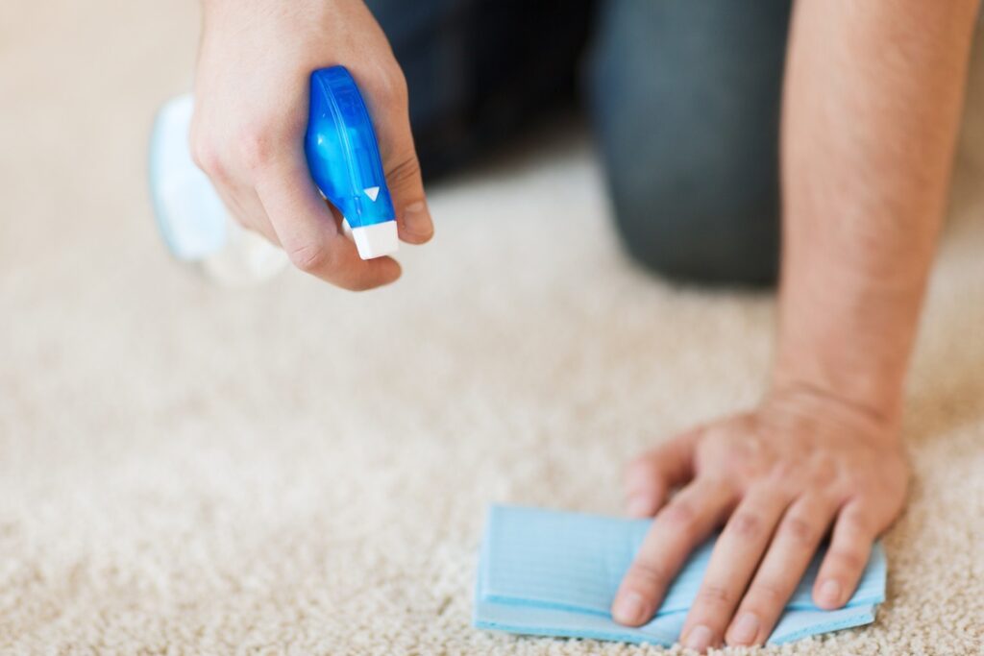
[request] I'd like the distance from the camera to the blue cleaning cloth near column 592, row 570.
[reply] 0.684 metres
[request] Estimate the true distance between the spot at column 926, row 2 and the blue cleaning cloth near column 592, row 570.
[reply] 0.300 metres
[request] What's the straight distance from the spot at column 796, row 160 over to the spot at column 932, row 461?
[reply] 0.167 metres
